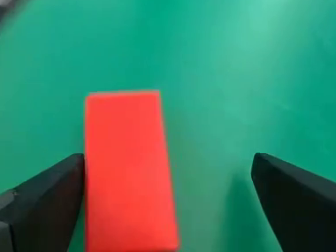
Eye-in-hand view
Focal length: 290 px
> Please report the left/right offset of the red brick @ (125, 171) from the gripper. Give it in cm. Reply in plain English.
Looks like 1.6 cm left.
